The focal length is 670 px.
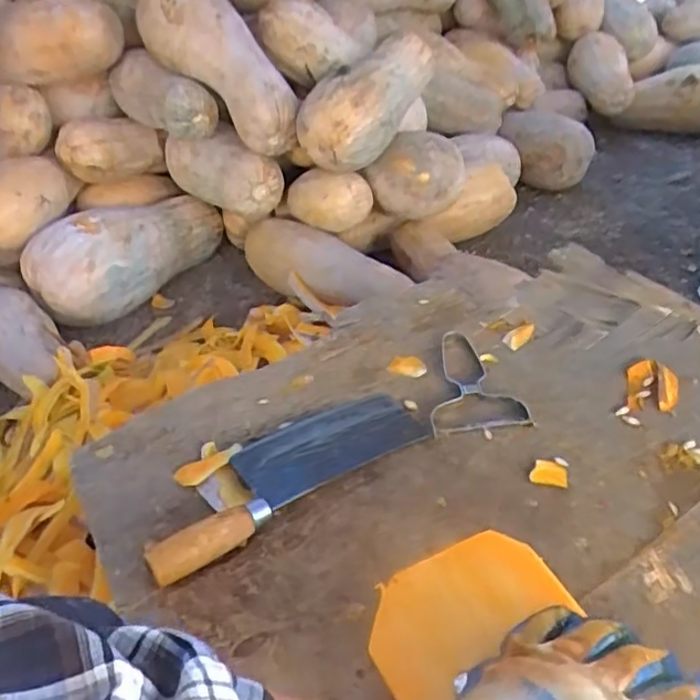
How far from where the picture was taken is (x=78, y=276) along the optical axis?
43.37 inches

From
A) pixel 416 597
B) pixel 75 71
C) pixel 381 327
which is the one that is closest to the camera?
pixel 416 597

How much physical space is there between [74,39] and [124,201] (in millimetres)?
279

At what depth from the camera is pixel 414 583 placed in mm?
443

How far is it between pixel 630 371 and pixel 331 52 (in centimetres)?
106.8

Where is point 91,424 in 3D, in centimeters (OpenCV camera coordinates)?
(-35.8, 10.3, 92.2)

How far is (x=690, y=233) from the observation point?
4.906 ft

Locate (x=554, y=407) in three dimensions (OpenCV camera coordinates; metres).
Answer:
(0.197, 0.056, 0.640)

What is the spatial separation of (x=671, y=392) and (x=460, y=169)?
0.71m

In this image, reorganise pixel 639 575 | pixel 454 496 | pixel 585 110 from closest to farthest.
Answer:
1. pixel 639 575
2. pixel 454 496
3. pixel 585 110

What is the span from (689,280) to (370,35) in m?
0.88

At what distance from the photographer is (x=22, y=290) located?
3.783ft

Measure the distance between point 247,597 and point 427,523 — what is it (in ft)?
0.51

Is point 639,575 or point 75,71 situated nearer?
point 639,575

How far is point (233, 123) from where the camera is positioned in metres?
1.24

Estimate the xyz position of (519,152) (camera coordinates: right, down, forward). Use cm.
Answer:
(41.0, -47.7, 161.2)

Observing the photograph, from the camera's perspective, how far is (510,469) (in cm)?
58.6

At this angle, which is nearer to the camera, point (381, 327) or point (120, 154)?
point (381, 327)

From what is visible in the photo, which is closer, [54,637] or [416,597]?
[54,637]

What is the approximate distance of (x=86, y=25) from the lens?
3.326ft

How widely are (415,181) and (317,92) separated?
0.24 meters

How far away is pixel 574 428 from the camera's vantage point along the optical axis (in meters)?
0.62

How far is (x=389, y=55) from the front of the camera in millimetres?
1292
